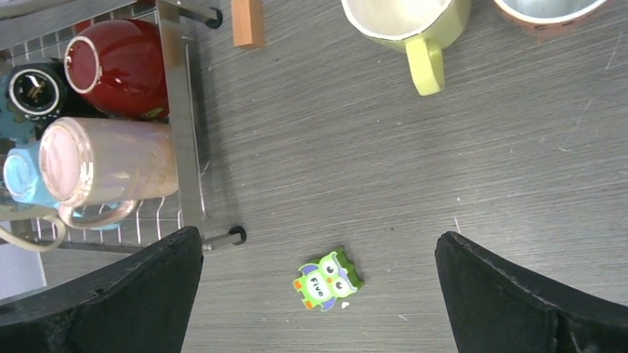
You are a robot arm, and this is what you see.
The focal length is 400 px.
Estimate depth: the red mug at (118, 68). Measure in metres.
Estimated at 0.402 metres.
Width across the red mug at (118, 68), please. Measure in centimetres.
Roughly 9.6 centimetres.
